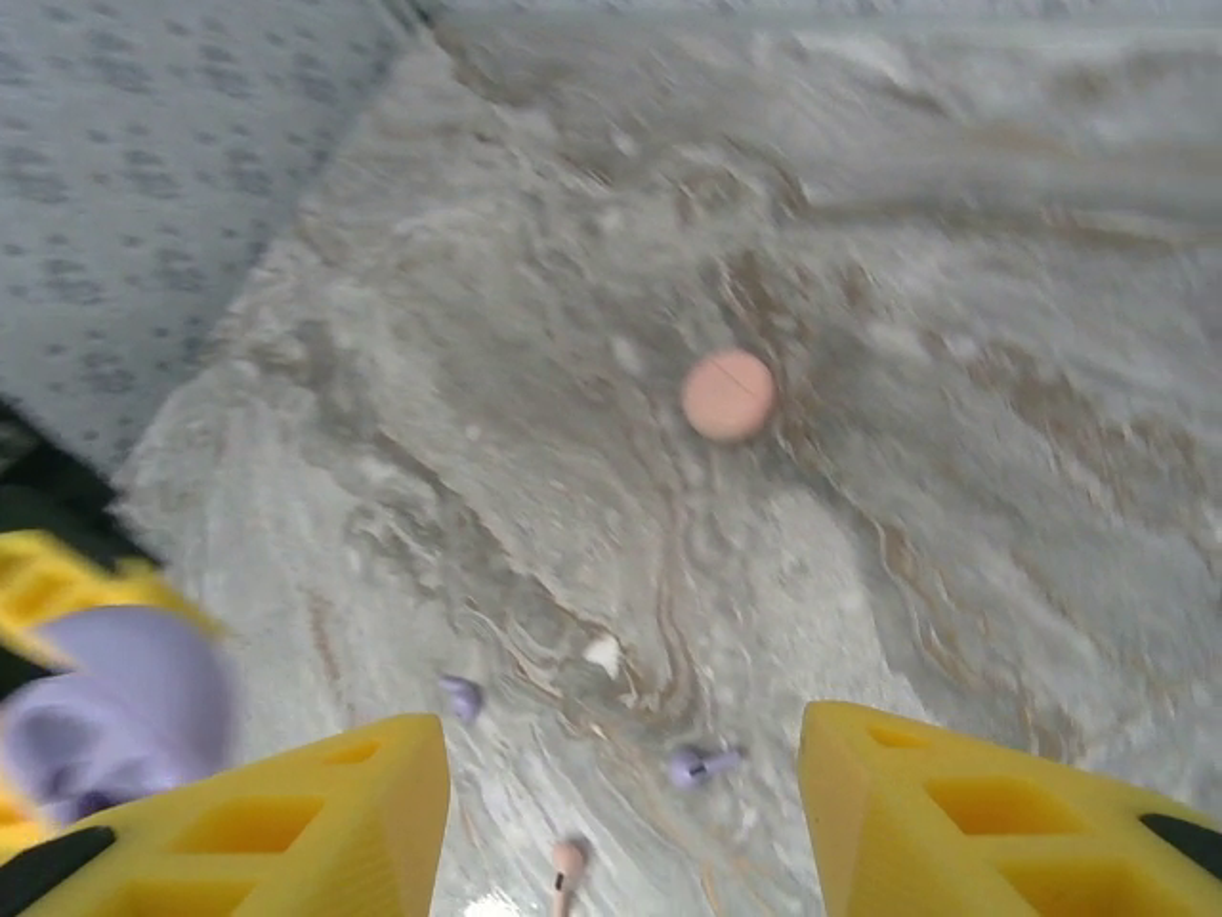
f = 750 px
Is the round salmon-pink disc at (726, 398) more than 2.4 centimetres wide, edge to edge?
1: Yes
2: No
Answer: 1
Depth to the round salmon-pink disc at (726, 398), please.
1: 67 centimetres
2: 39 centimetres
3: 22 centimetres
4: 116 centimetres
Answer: 2
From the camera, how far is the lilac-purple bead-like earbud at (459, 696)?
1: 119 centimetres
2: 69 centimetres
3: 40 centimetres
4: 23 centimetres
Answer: 3
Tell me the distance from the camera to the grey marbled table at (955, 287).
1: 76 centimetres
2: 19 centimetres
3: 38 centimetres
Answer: 3
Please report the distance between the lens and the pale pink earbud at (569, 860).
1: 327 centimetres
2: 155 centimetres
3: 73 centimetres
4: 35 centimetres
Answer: 4
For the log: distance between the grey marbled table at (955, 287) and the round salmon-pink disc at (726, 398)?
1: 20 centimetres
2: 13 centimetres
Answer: 2
